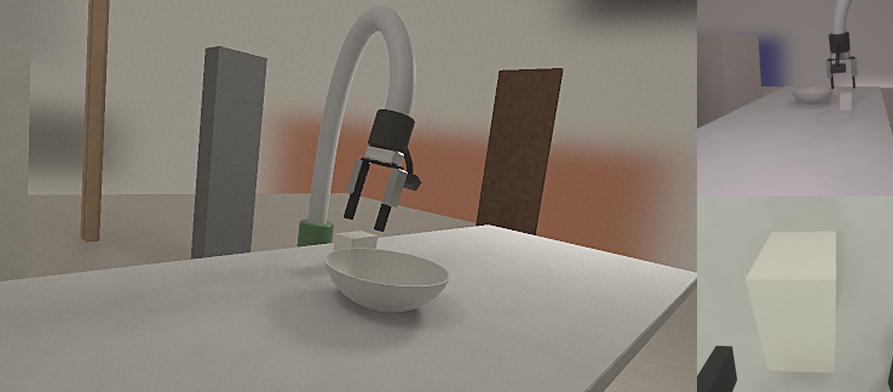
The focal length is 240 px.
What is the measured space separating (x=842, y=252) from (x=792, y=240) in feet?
0.127

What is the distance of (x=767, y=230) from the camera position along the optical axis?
6.65 inches

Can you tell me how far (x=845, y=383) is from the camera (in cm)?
26.2

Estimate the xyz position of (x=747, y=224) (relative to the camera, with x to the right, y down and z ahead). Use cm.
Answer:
(-3.2, -4.8, 16.9)

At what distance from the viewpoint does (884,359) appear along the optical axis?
231 mm

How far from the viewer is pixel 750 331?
23.2 centimetres

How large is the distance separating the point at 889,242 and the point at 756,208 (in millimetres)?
93

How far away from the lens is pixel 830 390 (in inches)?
10.81

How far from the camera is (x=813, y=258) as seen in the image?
0.433 ft

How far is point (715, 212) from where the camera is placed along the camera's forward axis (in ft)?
0.548

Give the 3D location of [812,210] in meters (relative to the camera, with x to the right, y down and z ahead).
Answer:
(0.011, -0.055, 0.156)

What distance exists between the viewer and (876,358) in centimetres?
23.2

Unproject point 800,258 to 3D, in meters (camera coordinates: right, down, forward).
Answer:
(0.003, -0.020, 0.134)

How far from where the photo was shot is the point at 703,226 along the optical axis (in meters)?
0.175
